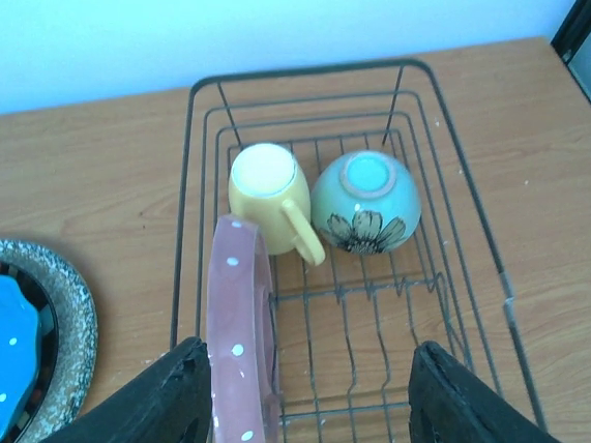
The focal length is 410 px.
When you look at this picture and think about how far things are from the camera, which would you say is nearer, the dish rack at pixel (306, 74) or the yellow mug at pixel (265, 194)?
I'd say the yellow mug.

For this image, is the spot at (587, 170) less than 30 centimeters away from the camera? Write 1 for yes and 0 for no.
0

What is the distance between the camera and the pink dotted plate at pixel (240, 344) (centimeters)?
22.6 centimeters, roughly.

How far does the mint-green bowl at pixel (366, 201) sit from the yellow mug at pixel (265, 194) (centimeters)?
Roughly 10.2 centimeters.

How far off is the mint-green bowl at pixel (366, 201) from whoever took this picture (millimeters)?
Somewhere near 386 millimeters.

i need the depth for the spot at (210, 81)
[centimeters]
Depth: 56.8 centimeters.

